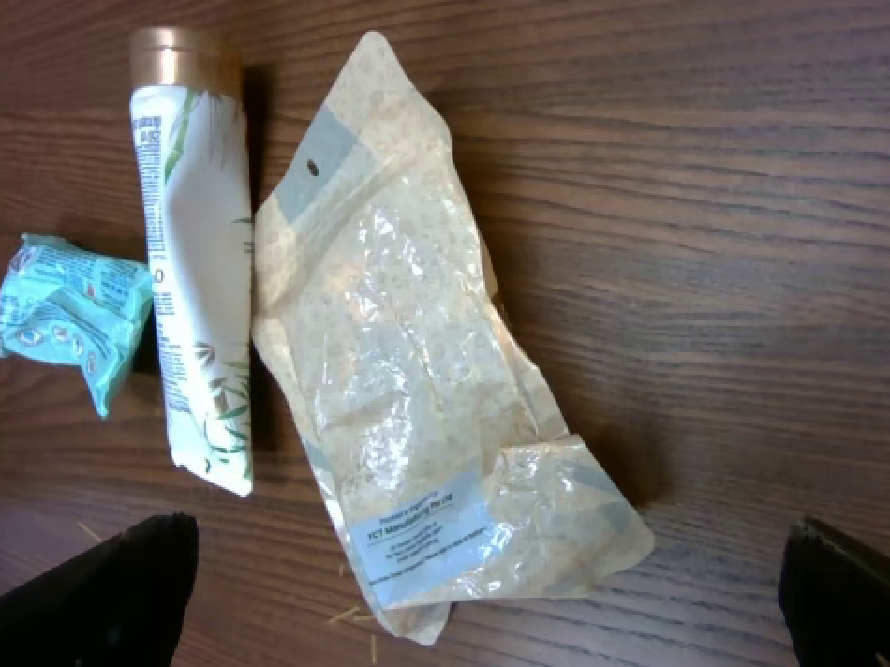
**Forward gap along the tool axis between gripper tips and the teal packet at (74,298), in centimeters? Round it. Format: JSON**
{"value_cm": 23}

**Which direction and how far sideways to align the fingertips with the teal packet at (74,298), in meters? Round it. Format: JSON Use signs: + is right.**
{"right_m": -0.23}

